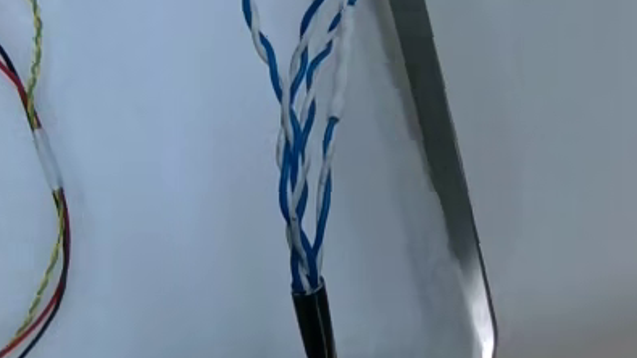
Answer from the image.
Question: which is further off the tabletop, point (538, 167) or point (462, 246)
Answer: Point (462, 246)

